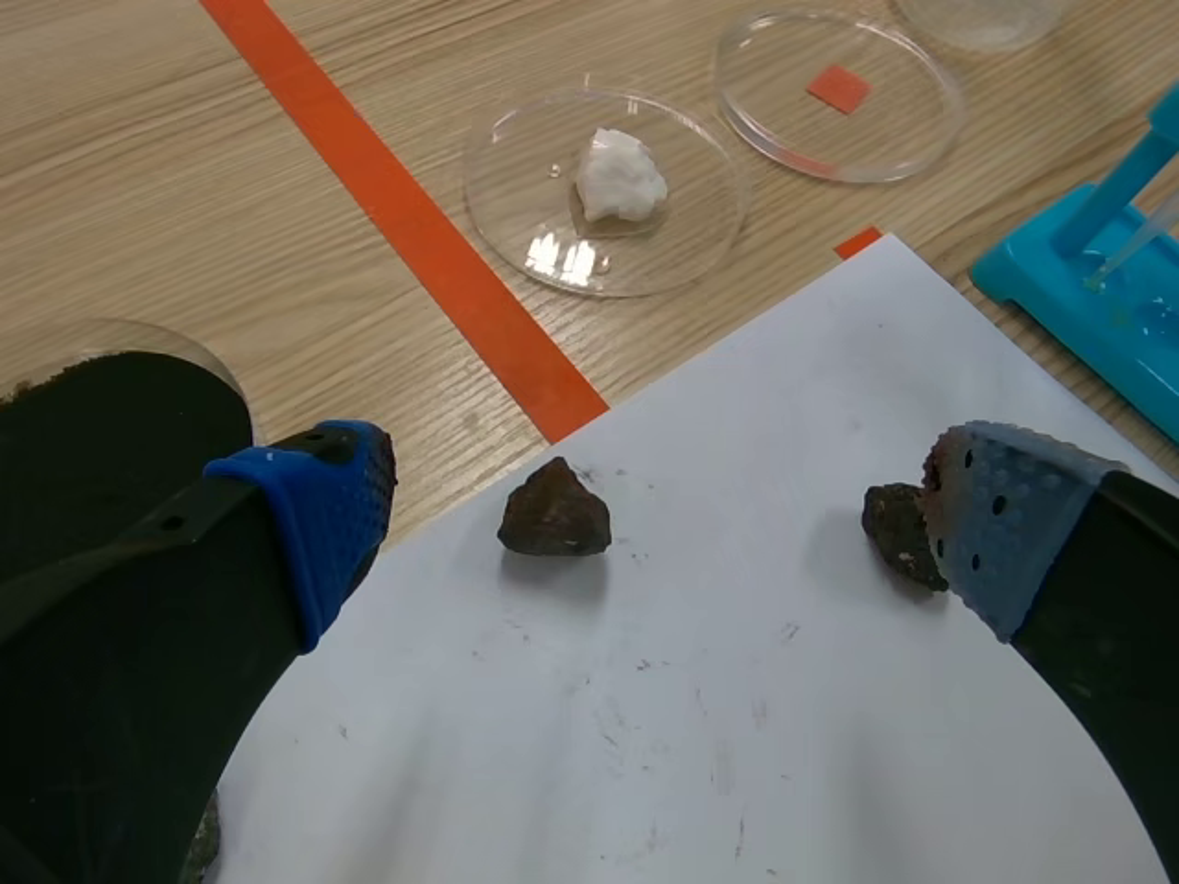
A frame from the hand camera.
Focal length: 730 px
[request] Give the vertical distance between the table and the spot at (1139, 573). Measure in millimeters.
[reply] 102 millimetres
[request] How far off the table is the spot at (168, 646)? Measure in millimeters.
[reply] 93 millimetres
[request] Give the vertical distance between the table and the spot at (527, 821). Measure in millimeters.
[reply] 0 millimetres
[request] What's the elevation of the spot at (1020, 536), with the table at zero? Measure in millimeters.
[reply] 89 millimetres
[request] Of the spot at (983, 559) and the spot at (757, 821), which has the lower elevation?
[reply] the spot at (757, 821)
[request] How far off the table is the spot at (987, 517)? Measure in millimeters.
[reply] 85 millimetres
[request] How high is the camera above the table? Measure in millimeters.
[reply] 170 millimetres
